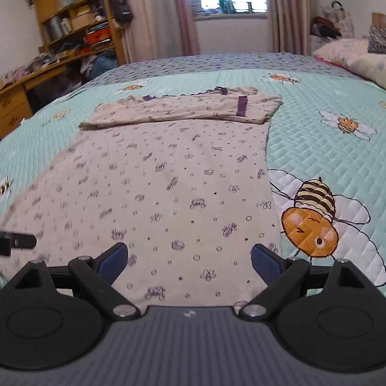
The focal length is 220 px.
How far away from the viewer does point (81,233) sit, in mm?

Point (81,233) sits about 252mm away.

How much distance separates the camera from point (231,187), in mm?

It's roughly 279mm from the lens.

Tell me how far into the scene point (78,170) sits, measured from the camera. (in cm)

Estimated at 35.7cm.

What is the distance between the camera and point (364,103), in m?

It's about 0.504m away.

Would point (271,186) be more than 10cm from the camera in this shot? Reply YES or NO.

YES

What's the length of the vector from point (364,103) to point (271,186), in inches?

About 22.5in, straight-line.

